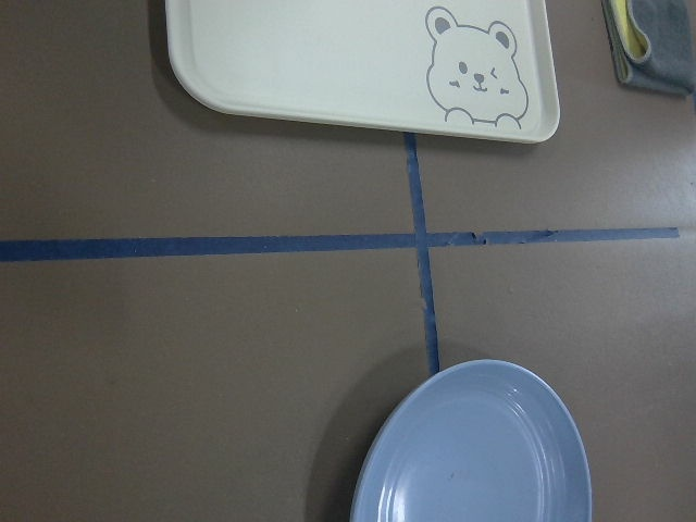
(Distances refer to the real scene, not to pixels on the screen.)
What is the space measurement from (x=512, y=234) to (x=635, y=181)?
17.7 centimetres

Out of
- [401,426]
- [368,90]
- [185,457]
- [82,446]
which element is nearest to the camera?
[82,446]

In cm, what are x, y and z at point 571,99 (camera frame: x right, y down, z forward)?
(19.6, -14.5, 44.5)

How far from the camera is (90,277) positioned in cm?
24.9

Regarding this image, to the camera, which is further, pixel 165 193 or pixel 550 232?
pixel 550 232

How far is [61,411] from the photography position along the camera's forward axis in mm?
237

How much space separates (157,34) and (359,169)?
14.0cm

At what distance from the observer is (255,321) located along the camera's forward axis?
0.942 ft

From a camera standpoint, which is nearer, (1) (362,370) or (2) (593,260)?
(1) (362,370)

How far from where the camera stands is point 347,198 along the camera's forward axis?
1.066 ft

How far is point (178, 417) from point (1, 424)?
3.04 inches

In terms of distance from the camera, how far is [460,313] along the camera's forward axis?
1.177 ft

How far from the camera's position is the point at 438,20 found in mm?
378

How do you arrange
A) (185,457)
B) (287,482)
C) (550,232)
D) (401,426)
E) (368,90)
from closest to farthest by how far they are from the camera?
(185,457) < (287,482) < (401,426) < (368,90) < (550,232)

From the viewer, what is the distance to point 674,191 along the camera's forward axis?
0.51 metres

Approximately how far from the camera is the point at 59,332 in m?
0.24

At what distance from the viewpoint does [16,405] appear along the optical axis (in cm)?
22.9

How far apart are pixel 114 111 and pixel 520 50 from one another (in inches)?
12.62

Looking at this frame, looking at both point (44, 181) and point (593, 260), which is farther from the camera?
point (593, 260)

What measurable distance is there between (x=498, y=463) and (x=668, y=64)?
43.3 centimetres

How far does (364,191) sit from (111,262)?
0.519 ft

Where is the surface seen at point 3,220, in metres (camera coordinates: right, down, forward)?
(-0.160, -0.020, 0.235)

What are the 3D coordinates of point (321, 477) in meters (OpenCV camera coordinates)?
(-0.016, 0.125, 0.295)
